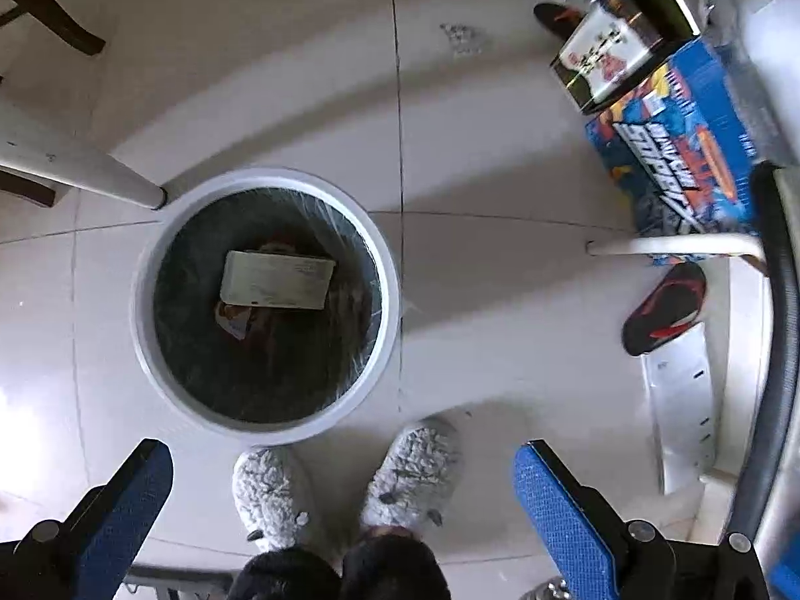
The nearer to the camera, of the round white trash bin and the white table leg, is the round white trash bin.
The estimated width of the pale flat box is 69 mm.
Along its longest axis, the pale flat box measures 135 mm.
The pale flat box has a depth from the camera of 493 mm.
The range from the camera to the red-black slipper is 548 mm.
